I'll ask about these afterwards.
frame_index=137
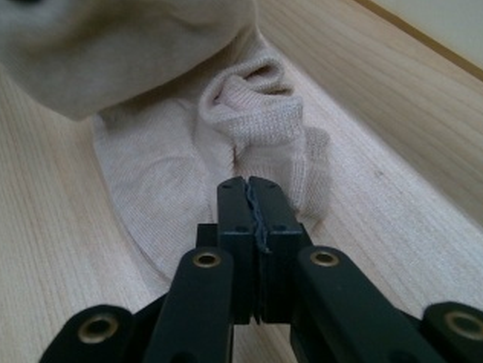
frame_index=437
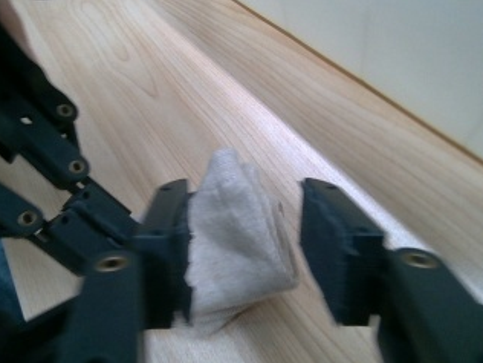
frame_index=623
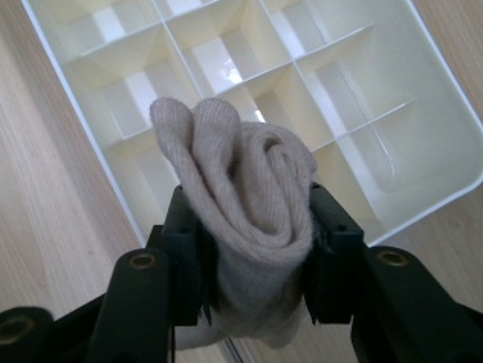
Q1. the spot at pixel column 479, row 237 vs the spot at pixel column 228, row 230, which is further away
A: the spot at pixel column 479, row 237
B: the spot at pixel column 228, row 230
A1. A: the spot at pixel column 479, row 237

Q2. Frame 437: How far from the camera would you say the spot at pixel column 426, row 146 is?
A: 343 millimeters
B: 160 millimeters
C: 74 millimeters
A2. B: 160 millimeters

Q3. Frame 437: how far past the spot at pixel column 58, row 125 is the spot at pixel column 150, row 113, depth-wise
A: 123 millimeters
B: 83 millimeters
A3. B: 83 millimeters

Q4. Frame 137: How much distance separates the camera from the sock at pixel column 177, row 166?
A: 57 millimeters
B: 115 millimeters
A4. B: 115 millimeters

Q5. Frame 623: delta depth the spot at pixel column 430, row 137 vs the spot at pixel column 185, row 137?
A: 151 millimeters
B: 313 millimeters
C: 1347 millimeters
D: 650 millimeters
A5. A: 151 millimeters

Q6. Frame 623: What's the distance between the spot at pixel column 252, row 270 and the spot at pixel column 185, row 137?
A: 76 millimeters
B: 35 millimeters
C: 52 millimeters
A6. B: 35 millimeters

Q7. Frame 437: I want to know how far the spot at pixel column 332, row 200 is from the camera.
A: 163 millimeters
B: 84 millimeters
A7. B: 84 millimeters

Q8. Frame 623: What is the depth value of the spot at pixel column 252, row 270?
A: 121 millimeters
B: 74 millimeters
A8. B: 74 millimeters

